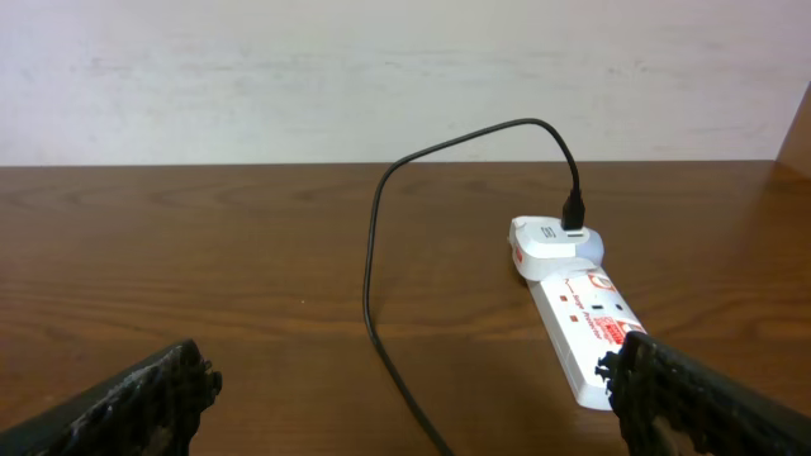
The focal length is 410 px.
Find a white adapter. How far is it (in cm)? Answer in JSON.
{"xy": [589, 318], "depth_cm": 29.7}
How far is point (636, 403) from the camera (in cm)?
8.4
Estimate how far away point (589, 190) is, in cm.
52.9
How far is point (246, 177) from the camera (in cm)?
57.5
